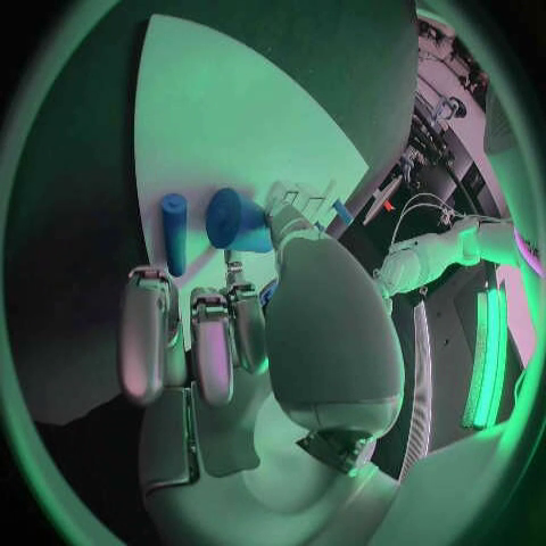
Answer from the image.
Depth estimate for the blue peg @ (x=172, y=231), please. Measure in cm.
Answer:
Somewhere near 7.4 centimeters.
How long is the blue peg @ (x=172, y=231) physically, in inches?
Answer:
1.8 inches.
